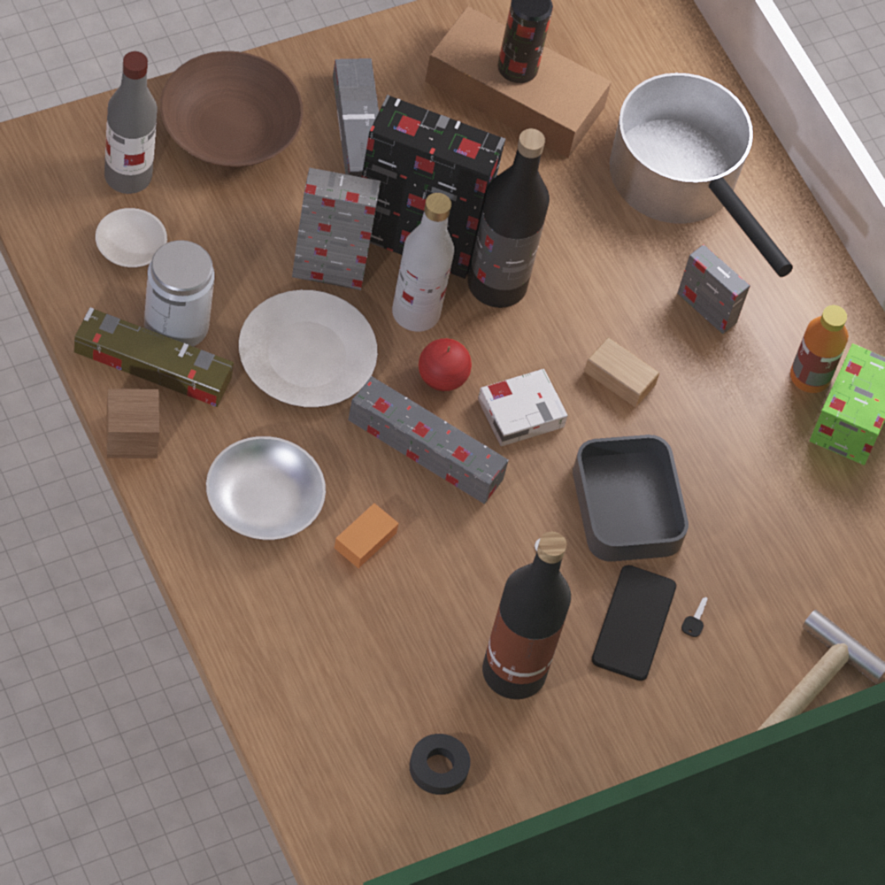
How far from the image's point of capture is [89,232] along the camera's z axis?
4026mm

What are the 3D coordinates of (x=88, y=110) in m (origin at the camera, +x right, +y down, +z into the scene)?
(-0.450, -0.422, 4.122)

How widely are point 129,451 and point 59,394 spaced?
45.30 inches

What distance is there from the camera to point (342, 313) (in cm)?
399.2

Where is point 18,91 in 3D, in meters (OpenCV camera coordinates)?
(-0.688, -0.569, 5.266)

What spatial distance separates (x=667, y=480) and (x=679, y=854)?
505mm

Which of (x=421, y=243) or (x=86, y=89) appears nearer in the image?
(x=421, y=243)

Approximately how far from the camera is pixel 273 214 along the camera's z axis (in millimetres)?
4073

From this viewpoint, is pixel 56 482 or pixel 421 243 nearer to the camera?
pixel 421 243

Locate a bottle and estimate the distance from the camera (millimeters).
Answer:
(131,129), 3949 millimeters

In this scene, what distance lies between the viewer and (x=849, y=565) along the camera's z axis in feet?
12.82

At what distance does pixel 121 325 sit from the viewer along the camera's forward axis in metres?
3.92

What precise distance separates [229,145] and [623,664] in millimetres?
859

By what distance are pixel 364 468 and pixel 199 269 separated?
309 mm

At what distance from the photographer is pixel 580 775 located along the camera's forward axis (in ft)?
12.20

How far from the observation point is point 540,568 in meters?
3.55

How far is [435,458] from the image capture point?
3.88 m

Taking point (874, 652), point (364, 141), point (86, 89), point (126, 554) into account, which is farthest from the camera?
point (86, 89)
